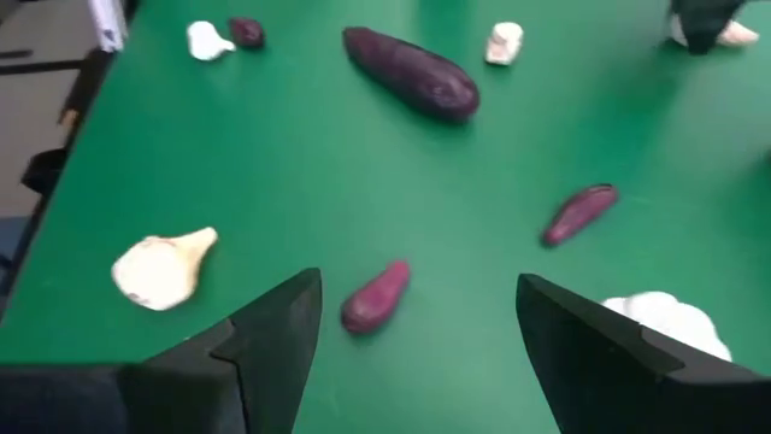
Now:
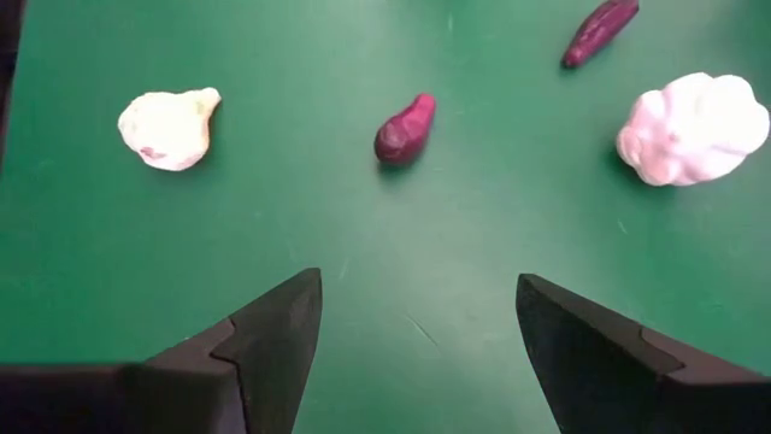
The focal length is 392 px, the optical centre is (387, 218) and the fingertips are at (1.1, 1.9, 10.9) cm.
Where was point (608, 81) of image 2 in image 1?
[586, 263]
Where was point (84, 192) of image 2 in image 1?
[77, 316]
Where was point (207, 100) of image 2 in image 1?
[202, 244]
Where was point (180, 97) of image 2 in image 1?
[174, 245]
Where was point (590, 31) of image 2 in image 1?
[569, 216]
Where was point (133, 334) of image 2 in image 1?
out of view
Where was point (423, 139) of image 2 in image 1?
[394, 306]
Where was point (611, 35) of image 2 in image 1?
[589, 220]
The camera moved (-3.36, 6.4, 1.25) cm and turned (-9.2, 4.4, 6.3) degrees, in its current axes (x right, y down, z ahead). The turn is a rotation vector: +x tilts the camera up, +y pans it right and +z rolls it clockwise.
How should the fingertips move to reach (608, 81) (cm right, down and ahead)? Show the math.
Same point in image 1: (586, 263)
Lens distortion: small
Corrected for the turn = (586, 263) rotated by (9.2, -4.4, -6.3) degrees = (549, 180)
Disparity in y = 180 − 81 = 99 px
Pixels from centre = 180 − 218 = -38 px
Depth = (focal length × move down − pixels from centre × move ahead) ÷ disparity = (392 × 6.4 − (-38) × 1.25) ÷ 99 = (2508.8 − (-47.5)) ÷ 99 = 2556.3 ÷ 99 = 25.8 cm
Right of the camera ≈ 14.7 cm
Down from the camera ≈ -9.2 cm
Offset = (right, down, depth) − fingertips = (14.7, -9.2, 25.8) − (1.1, 1.9, 10.9) = (13.6, -11.1, 14.9) cm
Would the fingertips close on that exact spot? no
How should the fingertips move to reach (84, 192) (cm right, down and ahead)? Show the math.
Same point in image 1: (77, 316)
Lens distortion: small
Corrected for the turn = (77, 316) rotated by (9.2, -4.4, -6.3) degrees = (47, 291)
Disparity in y = 291 − 192 = 99 px
Pixels from centre = 291 − 218 = 73 px
Depth = (focal length × move down − pixels from centre × move ahead) ÷ disparity = (392 × 6.4 − 73 × 1.25) ÷ 99 = (2508.8 − 91.25) ÷ 99 = 2417.55 ÷ 99 = 24.4 cm
Right of the camera ≈ -19.1 cm
Down from the camera ≈ -1.7 cm
Offset = (right, down, depth) − fingertips = (-19.1, -1.7, 24.4) − (1.1, 1.9, 10.9) = (-20.2, -3.6, 13.5) cm
Would the fingertips close on that exact spot? no
